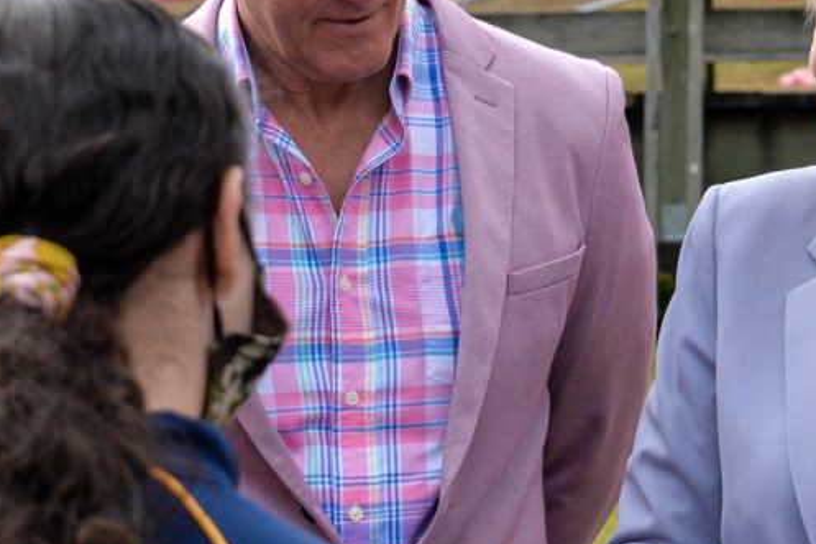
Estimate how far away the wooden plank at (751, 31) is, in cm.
818.0
